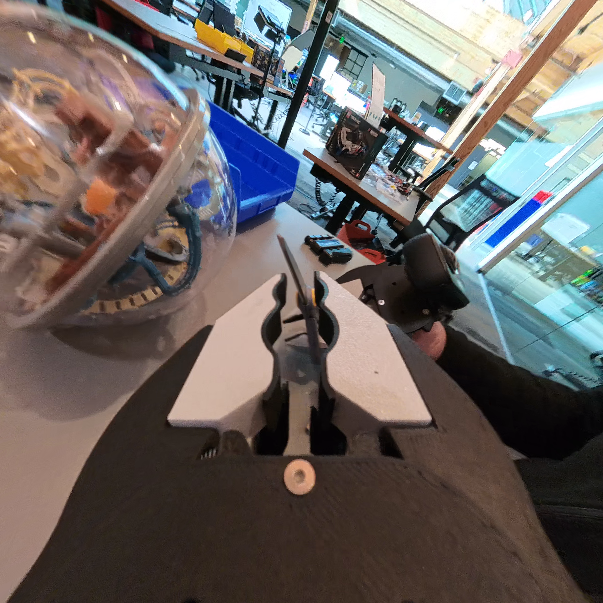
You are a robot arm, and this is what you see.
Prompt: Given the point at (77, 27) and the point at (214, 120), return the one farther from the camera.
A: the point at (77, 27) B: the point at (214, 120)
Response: B: the point at (214, 120)

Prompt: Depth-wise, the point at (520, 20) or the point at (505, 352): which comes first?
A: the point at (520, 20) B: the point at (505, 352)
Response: B: the point at (505, 352)

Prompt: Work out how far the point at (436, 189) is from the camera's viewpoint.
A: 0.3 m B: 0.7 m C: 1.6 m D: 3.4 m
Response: D: 3.4 m

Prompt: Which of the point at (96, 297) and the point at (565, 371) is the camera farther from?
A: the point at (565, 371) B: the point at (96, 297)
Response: A: the point at (565, 371)

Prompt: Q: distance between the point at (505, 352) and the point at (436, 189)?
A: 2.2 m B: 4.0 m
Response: A: 2.2 m

